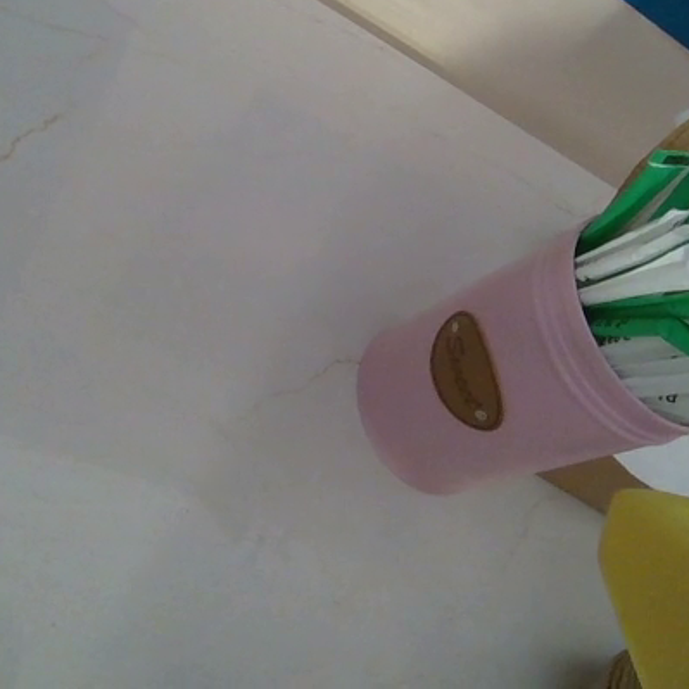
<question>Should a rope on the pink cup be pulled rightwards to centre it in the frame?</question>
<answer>no</answer>
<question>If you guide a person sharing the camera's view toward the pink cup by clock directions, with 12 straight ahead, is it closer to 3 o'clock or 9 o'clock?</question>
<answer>3 o'clock</answer>
